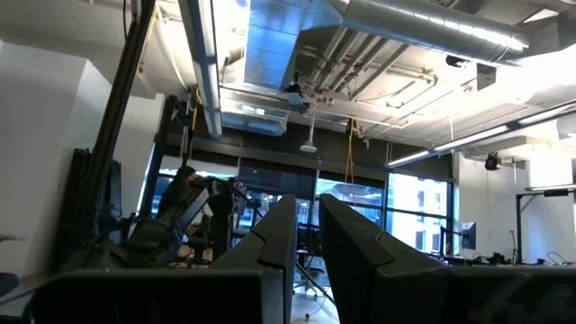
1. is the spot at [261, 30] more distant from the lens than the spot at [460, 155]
Nope.
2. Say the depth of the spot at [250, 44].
7.9 feet.
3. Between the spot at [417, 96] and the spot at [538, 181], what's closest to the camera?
The spot at [417, 96].
